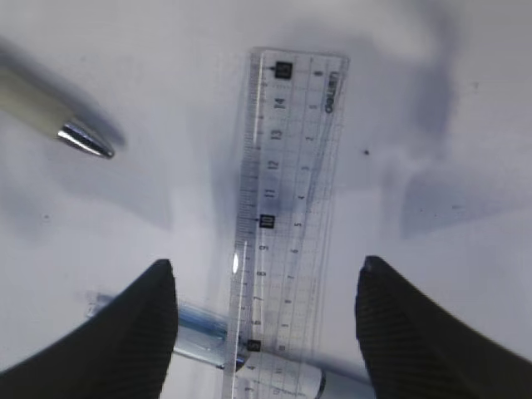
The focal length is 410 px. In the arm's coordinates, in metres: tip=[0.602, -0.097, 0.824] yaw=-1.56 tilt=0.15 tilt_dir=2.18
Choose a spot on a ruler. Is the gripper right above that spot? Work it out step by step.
Ruler: pixel (287, 200)
Going straight down, the gripper lands at: (271, 221)
Error right in the picture ≈ 0.005 m
Error up in the picture ≈ 0.008 m
Picture right, in the arm's axes = (cos(yaw), sin(yaw)) = (cos(-1.56), sin(-1.56)) = (0.011, -1.000)
Picture up, in the arm's axes = (-sin(yaw), cos(yaw)) = (1.000, 0.011)
Move = error right * picture right + error up * picture up = 0.005 * (0.011, -1.000) + 0.008 * (1.000, 0.011) = (0.008, -0.005) m
New position = tip + move = (0.602, -0.097) + (0.008, -0.005) = (0.610, -0.102) m
Distance to move = sqrt(0.008^2 + (-0.005)^2) = 0.009 m
Lined up (within 0.02 m)? 0.009 < 0.02, so yes
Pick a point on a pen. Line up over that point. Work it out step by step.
Pen: pixel (200, 337)
Going straight down, the gripper lands at: (271, 221)
Error right in the picture ≈ -0.026 m
Error up in the picture ≈ -0.048 m
Picture right, in the arm's axes = (cos(yaw), sin(yaw)) = (cos(-1.56), sin(-1.56)) = (0.011, -1.000)
Picture up, in the arm's axes = (-sin(yaw), cos(yaw)) = (1.000, 0.011)
Move = error right * picture right + error up * picture up = -0.026 * (0.011, -1.000) + (-0.048) * (1.000, 0.011) = (-0.048, 0.025) m
New position = tip + move = (0.602, -0.097) + (-0.048, 0.025) = (0.554, -0.072) m
Distance to move = sqrt((-0.048)^2 + 0.025^2) = 0.054 m
Lined up before the move (within 0.02 m)? 0.054 >= 0.02, so no
